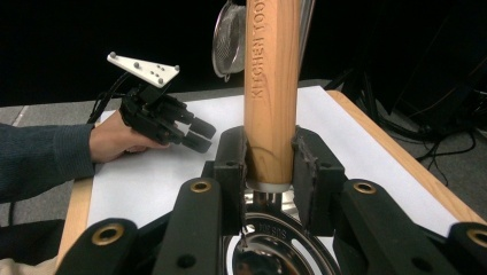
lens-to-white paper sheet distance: 0.370 m
